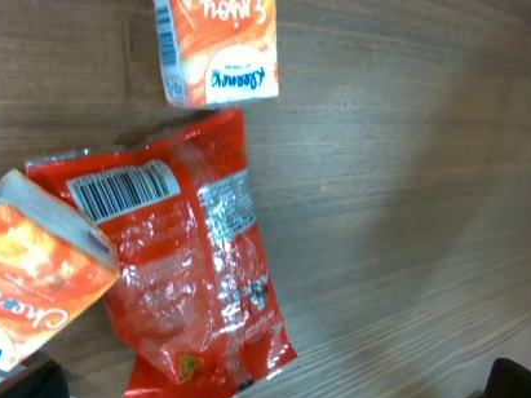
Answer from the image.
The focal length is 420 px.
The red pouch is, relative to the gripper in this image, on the left.
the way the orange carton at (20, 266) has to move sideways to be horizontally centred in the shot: right.
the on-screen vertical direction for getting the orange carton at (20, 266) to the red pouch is up
